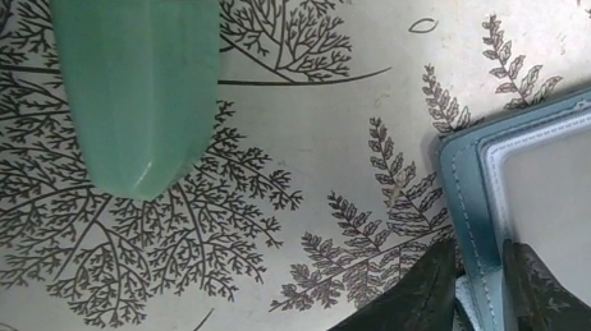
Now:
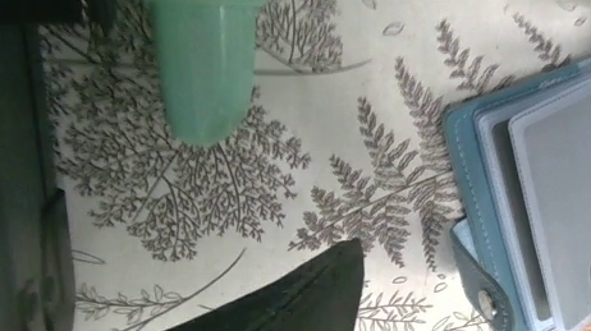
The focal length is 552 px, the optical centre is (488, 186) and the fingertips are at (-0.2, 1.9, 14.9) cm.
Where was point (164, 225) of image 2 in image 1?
[100, 283]
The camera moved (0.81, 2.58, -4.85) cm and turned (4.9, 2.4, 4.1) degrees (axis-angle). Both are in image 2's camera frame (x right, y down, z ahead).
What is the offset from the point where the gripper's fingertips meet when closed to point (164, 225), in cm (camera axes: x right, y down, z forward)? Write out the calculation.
Match in image 1: (100, 283)
Lens distortion: small
Corrected for the turn = (100, 283) rotated by (-4.9, -2.4, -4.1) degrees = (66, 366)
Parallax in y = 366 − 225 = 141 px
Pixels from centre = 366 − 186 = 180 px
Depth = (focal length × move down − pixels from centre × move ahead) / parallax = (552 × 2.58 − 180 × (-4.85)) / 141 = (1424.16 − (-873)) / 141 = 2297.16 / 141 = 16.3 cm
Right of the camera = (x − centre x) × depth / focal length = (164 − 488) × 16.3 / 552 = -9.6 cm
Down from the camera = (y − centre y) × depth / focal length = (225 − 186) × 16.3 / 552 = 1.2 cm
Offset = (right, down, depth) − fingertips = (-9.6, 1.2, 16.3) − (-0.2, 1.9, 14.9) = (-9.4, -0.7, 1.4) cm
Would closing now pinch that exact spot? no
